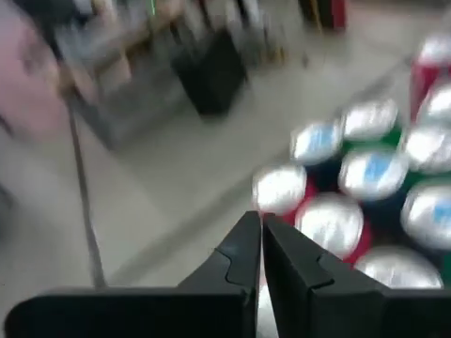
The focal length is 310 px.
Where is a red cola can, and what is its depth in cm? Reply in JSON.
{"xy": [331, 221], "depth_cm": 24.9}
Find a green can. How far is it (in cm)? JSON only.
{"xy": [373, 123], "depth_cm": 30.1}
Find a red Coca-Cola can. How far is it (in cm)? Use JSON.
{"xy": [443, 60], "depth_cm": 32.2}
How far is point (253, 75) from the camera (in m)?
2.849
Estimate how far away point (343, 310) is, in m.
0.045
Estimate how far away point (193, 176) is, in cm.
218.3
